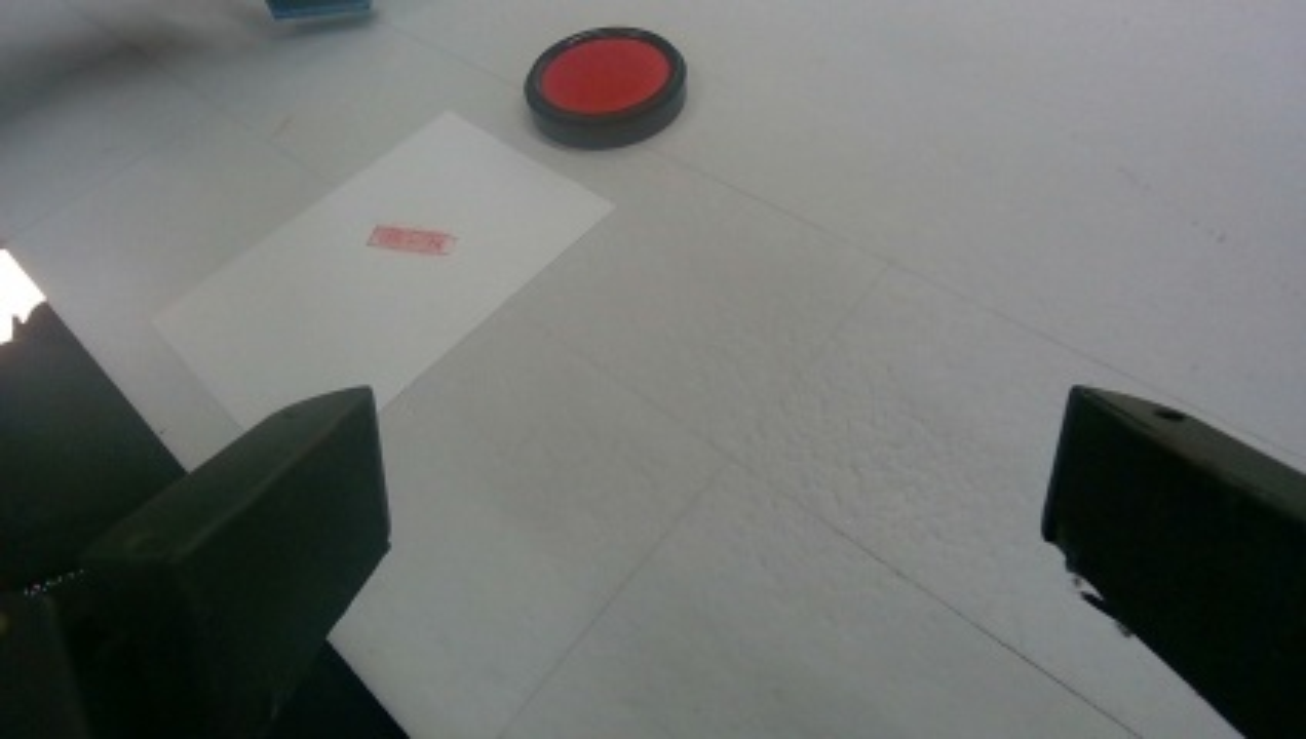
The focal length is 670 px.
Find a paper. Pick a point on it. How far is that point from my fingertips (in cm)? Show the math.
Where the fingertips would meet: pixel (704, 407), depth ≈ 11.2 cm
Paper: pixel (343, 306), depth ≈ 24.2 cm
Forward = object depth - fingertip depth = 24.2 - 11.2 = 13.0 cm
Right of the fingertips ≈ -12.0 cm
Down from the fingertips ≈ -2.9 cm
Distance = √(forward² + right² + down²) = √(13.0² + (-12.0)² + (-2.9)²) = 17.9 cm
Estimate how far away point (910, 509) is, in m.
0.181
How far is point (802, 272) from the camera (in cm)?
23.0
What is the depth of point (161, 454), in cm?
21.4
